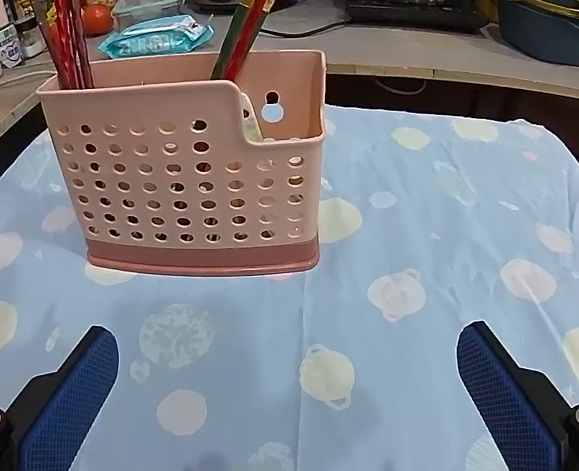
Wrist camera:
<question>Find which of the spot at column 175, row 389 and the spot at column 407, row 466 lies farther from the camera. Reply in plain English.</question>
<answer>Comparing the spot at column 407, row 466 and the spot at column 175, row 389, the more distant object is the spot at column 175, row 389.</answer>
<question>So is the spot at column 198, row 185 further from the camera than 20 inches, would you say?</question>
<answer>Nope.</answer>
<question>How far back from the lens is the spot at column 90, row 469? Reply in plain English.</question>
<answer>The picture puts the spot at column 90, row 469 at a depth of 7.7 inches.</answer>
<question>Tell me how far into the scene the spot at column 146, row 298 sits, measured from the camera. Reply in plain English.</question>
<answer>The camera is separated from the spot at column 146, row 298 by 11.3 inches.</answer>
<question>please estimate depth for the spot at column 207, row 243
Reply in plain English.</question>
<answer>Relative to the camera, the spot at column 207, row 243 sits at a depth of 11.5 inches.</answer>
